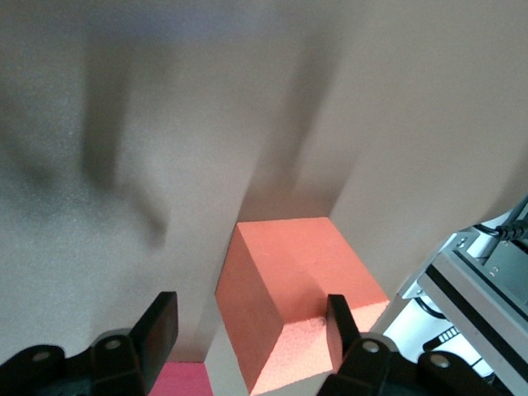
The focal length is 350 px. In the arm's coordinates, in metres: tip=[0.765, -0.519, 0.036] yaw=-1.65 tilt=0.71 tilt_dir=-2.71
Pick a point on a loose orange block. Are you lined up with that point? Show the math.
Loose orange block: pixel (299, 281)
Spot straight below the gripper: (251, 319)
Error right in the image ~ 0.025 m
Error up in the image ~ 0.015 m
Image right, in the arm's axes = (cos(yaw), sin(yaw)) = (cos(-1.65), sin(-1.65)) = (-0.079, -0.997)
Image up, in the arm's axes = (-sin(yaw), cos(yaw)) = (0.997, -0.079)
Move = error right * image right + error up * image up = 0.025 * (-0.079, -0.997) + 0.015 * (0.997, -0.079) = (0.013, -0.026) m
Goal = tip + move = (0.765, -0.519) + (0.013, -0.026) = (0.778, -0.545) m
Length of the move = sqrt(0.013**2 + (-0.026)**2) = 0.029 m
Lined up (within 0.02 m)? 0.029 >= 0.02, so no
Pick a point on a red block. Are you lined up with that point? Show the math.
Red block: pixel (176, 382)
Spot straight below the gripper: (251, 319)
Error right in the image ~ -0.048 m
Error up in the image ~ -0.091 m
Image right, in the arm's axes = (cos(yaw), sin(yaw)) = (cos(-1.65), sin(-1.65)) = (-0.079, -0.997)
Image up, in the arm's axes = (-sin(yaw), cos(yaw)) = (0.997, -0.079)
Move = error right * image right + error up * image up = -0.048 * (-0.079, -0.997) + (-0.091) * (0.997, -0.079) = (-0.087, 0.055) m
Goal = tip + move = (0.765, -0.519) + (-0.087, 0.055) = (0.678, -0.464) m
Length of the move = sqrt((-0.087)**2 + 0.055**2) = 0.103 m
Lined up (within 0.02 m)? 0.103 >= 0.02, so no
